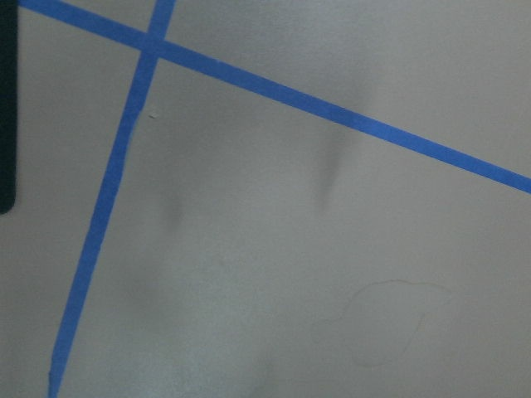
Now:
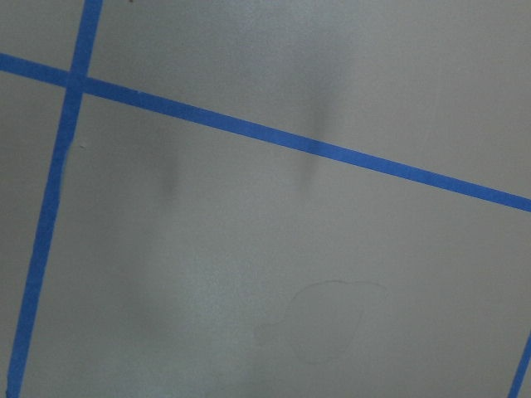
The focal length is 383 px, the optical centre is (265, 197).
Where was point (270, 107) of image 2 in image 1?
[352, 90]
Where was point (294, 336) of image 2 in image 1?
[350, 336]
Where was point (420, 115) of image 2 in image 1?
[506, 112]
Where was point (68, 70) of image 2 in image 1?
[145, 30]
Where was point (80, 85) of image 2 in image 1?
[155, 49]
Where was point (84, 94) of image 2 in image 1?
[159, 60]
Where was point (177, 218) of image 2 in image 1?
[243, 202]
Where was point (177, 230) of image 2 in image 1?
[242, 215]
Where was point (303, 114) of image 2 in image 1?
[386, 100]
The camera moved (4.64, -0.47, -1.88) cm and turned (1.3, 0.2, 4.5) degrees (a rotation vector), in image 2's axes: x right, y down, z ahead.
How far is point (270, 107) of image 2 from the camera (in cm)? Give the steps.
Match in image 1: (352, 90)
Lens distortion: small
Corrected for the turn = (352, 90) rotated by (-1.3, -0.2, -4.5) degrees = (342, 93)
Shift in x = 342 − 270 = 72 px
Pixels from centre = 342 − 265 = 77 px
Depth = (focal length × move right − pixels from centre × move ahead) / shift = (383 × 4.64 − 77 × (-1.88)) / 72 = (1777.12 − (-144.76)) / 72 = 1921.88 / 72 = 26.7 cm
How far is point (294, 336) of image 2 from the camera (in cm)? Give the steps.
Match in image 1: (350, 336)
Lens distortion: small
Corrected for the turn = (350, 336) rotated by (-1.3, -0.2, -4.5) degrees = (360, 339)
Shift in x = 360 − 294 = 66 px
Pixels from centre = 360 − 265 = 95 px
Depth = (focal length × move right − pixels from centre × move ahead) / shift = (383 × 4.64 − 95 × (-1.88)) / 66 = (1777.12 − (-178.6)) / 66 = 1955.72 / 66 = 29.6 cm
